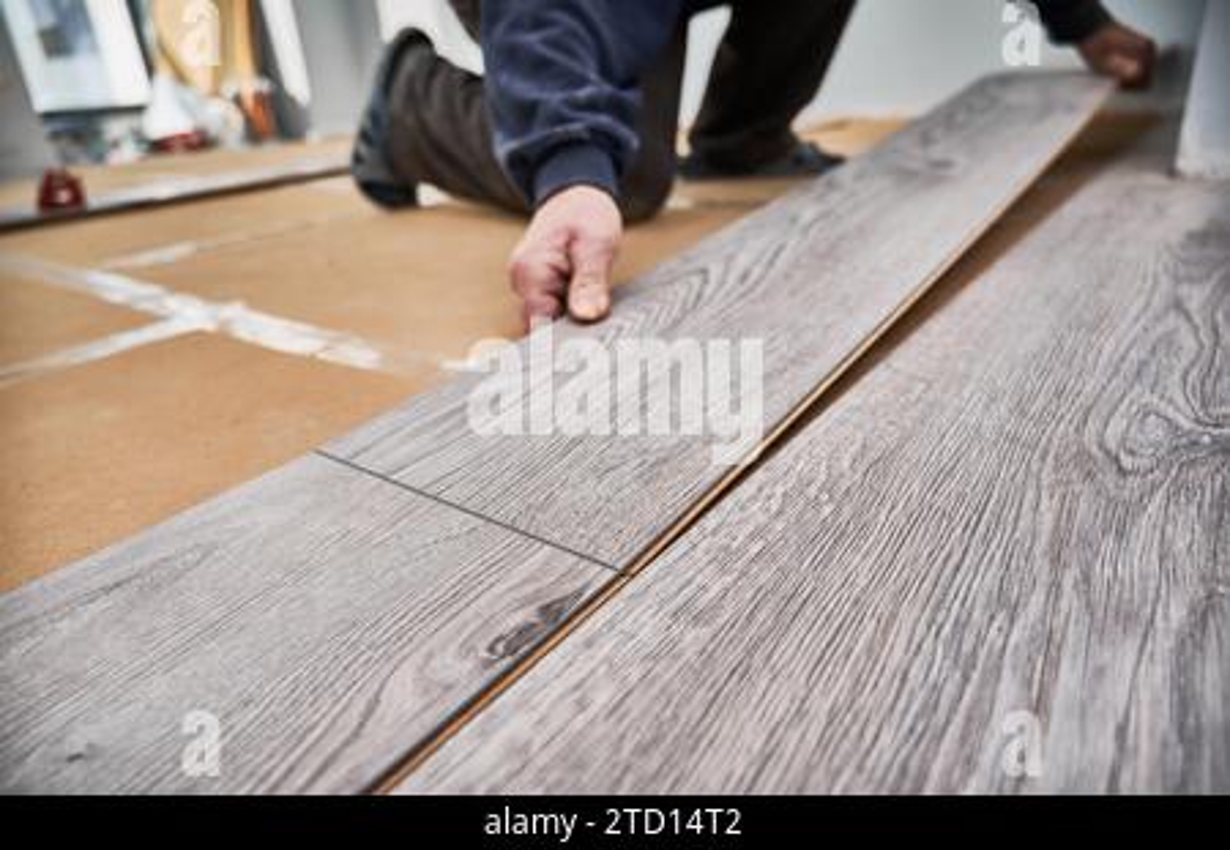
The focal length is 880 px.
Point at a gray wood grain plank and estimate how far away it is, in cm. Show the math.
Position in the image: (742, 299)
Edge pixels: (468, 506), (1102, 80)
Size in pixels = sqrt((1102 - 468)^2 + (506 - 80)^2) = 764 px
Real size ≈ 70.0 cm
Depth = focal length * real size / size in pixels = 880 * 70.0 / 764 = 80.6 cm
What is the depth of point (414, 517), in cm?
53.9
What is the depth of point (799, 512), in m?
0.521
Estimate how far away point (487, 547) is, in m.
0.514
